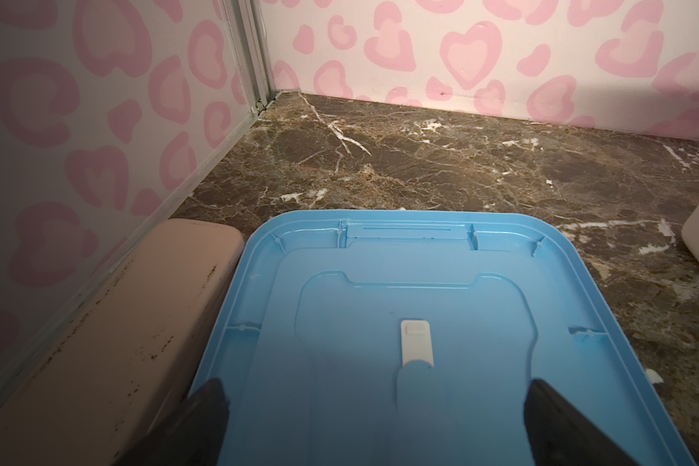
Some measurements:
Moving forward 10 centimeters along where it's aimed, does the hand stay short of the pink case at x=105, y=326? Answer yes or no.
no
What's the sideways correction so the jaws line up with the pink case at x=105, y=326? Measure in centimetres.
left: 14.9 centimeters
